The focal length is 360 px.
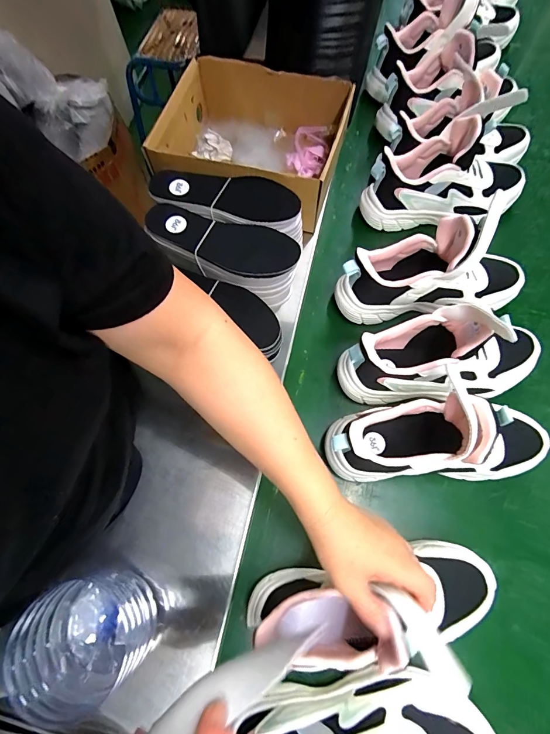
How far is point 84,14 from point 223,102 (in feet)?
4.374

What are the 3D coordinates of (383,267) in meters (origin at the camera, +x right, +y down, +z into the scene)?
(0.161, -0.148, 0.536)

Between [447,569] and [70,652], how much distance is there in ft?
1.311

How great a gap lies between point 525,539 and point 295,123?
27.43 inches

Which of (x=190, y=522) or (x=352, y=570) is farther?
(x=190, y=522)

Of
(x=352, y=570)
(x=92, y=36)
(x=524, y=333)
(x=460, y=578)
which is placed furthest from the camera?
(x=92, y=36)

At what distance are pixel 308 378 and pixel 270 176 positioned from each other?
282mm

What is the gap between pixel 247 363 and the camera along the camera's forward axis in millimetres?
287

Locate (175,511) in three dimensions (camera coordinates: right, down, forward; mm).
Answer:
(-117, 170, 427)

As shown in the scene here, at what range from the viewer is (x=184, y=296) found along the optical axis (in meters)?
0.272

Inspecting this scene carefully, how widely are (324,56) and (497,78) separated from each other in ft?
0.832

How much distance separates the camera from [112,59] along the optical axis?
149.8 centimetres

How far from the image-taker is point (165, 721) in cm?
22.6

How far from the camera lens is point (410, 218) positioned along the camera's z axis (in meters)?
0.578

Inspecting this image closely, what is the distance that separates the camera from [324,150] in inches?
24.22

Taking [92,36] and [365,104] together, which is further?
[92,36]

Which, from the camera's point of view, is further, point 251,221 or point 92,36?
point 92,36

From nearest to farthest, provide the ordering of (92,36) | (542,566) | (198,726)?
1. (198,726)
2. (542,566)
3. (92,36)

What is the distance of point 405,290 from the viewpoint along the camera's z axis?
18.63 inches

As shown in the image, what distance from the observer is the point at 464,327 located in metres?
0.425

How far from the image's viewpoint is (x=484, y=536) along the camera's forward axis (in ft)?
1.425

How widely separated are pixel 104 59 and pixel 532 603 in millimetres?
2131

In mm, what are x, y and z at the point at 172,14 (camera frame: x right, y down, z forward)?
(-342, -1178, 1210)
